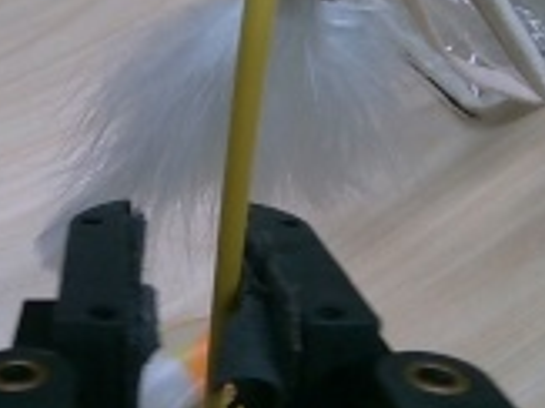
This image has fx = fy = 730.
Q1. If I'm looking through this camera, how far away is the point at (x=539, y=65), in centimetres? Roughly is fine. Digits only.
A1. 22

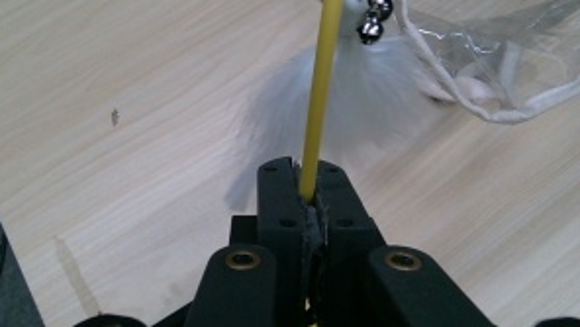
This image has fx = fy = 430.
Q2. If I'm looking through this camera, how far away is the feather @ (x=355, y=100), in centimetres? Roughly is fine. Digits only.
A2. 33

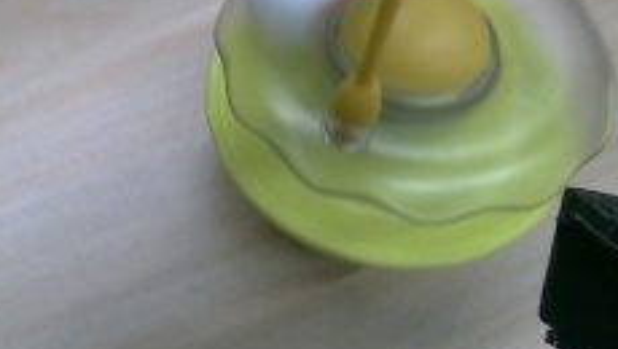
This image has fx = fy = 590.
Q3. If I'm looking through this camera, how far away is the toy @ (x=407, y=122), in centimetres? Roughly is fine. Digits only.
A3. 13

